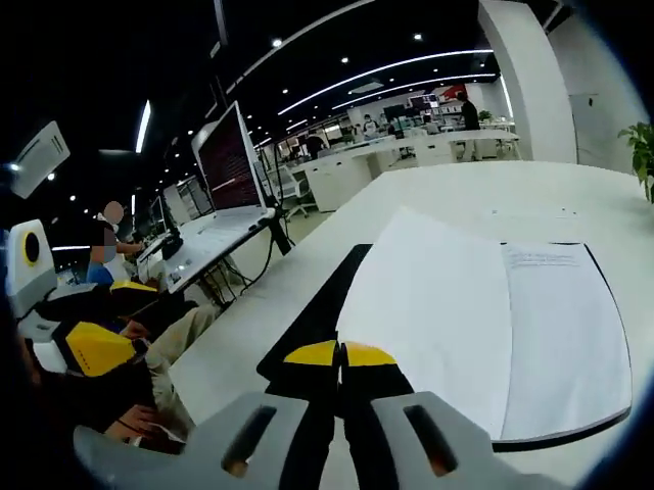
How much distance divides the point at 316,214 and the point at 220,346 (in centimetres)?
290.3

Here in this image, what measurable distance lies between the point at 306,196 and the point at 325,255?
2958 mm

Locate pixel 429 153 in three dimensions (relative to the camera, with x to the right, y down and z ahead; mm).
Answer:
(974, -1009, 1938)

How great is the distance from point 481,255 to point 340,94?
622.9 centimetres

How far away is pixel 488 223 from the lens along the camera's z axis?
0.358 metres

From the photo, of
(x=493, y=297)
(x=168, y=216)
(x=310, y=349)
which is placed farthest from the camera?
(x=168, y=216)

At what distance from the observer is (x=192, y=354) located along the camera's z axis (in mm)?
303

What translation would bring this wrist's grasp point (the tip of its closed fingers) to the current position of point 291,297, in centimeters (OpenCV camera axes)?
(-8.3, 2.2, 24.9)

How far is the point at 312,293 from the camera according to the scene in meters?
0.365

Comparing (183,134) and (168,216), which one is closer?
(168,216)

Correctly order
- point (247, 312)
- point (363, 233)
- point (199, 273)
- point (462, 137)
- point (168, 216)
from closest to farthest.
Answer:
1. point (199, 273)
2. point (247, 312)
3. point (363, 233)
4. point (168, 216)
5. point (462, 137)

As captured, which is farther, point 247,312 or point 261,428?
point 247,312

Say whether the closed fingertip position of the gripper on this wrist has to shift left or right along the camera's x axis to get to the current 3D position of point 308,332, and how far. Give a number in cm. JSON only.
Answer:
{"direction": "left", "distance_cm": 4.3}

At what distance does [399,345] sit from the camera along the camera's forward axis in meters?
0.219

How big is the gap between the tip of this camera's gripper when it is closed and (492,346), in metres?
0.161

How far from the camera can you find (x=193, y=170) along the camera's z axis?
14.152 feet

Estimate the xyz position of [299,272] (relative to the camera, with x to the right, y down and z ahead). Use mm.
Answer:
(-75, 45, 444)

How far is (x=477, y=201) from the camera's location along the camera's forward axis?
1.484ft

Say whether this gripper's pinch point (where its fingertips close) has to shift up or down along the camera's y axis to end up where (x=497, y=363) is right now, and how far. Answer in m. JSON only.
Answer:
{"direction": "down", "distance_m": 0.047}

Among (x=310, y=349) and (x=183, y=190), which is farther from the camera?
(x=183, y=190)

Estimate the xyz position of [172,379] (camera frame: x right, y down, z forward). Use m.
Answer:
(-0.297, 0.233, 0.252)

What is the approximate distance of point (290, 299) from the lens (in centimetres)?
36.8

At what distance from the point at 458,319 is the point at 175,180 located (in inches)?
244.18

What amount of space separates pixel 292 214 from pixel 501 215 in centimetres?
326.2

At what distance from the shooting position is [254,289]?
440mm

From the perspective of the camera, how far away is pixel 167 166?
3980 millimetres

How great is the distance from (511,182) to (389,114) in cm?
543.1
